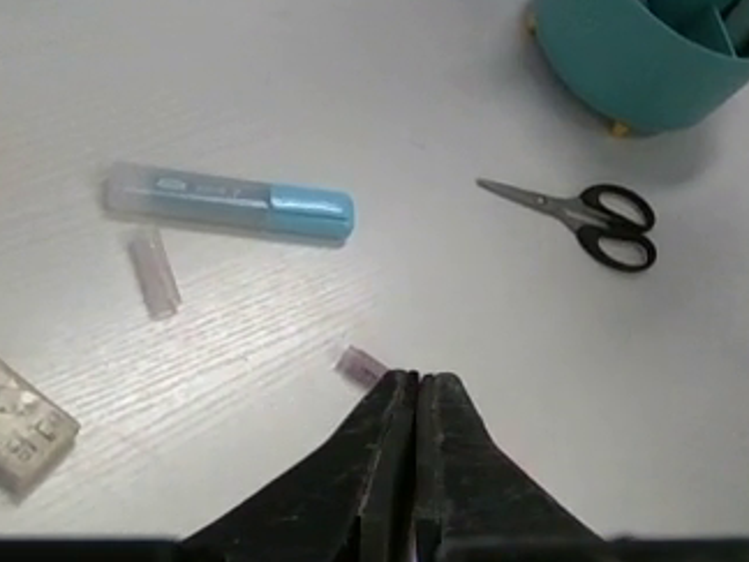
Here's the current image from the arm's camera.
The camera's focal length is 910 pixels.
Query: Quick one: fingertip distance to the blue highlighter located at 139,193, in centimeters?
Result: 30.2 centimetres
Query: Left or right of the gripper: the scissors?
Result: right
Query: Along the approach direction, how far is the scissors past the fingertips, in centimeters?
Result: 28.7 centimetres
